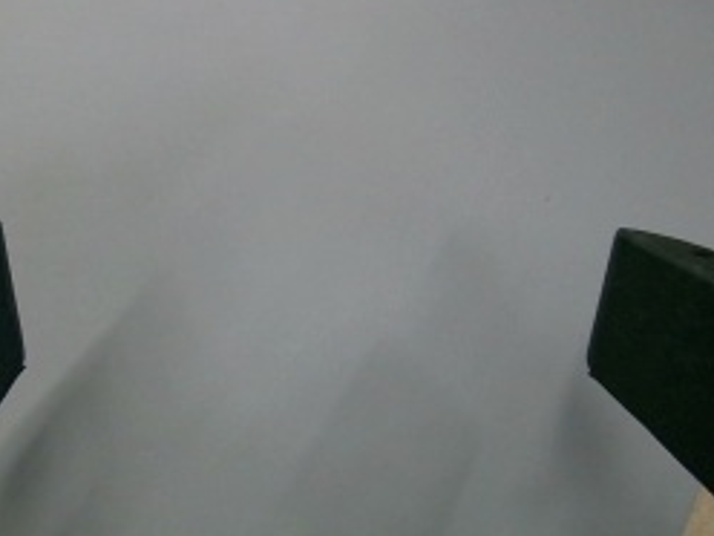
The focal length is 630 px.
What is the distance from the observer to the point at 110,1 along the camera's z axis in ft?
0.519

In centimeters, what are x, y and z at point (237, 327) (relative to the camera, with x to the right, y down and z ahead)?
(-2.3, 1.2, 12.0)

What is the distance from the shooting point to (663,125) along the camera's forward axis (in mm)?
168

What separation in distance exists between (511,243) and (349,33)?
2.80 inches

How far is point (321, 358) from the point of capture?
0.120m

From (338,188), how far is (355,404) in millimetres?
49

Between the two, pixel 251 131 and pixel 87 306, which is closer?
pixel 87 306

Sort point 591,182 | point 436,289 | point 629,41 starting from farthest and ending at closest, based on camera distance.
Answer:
point 629,41
point 591,182
point 436,289

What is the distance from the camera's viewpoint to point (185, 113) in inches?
5.66

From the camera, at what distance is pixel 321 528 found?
0.105m

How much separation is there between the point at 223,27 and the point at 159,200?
57mm

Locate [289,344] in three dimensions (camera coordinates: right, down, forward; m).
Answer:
(-0.013, 0.015, 0.120)

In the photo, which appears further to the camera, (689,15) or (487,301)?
(689,15)

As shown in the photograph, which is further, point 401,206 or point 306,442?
point 401,206

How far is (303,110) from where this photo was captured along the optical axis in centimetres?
15.0

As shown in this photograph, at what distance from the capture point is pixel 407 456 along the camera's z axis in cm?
11.4

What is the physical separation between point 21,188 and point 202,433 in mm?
67

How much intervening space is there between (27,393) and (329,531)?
2.31 inches

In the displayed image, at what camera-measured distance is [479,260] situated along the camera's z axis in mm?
138

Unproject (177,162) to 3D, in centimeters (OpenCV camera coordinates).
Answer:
(-4.1, -2.4, 13.6)

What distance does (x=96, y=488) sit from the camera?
101 millimetres

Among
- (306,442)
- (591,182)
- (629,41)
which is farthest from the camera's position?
(629,41)

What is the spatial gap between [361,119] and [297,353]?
0.062 m
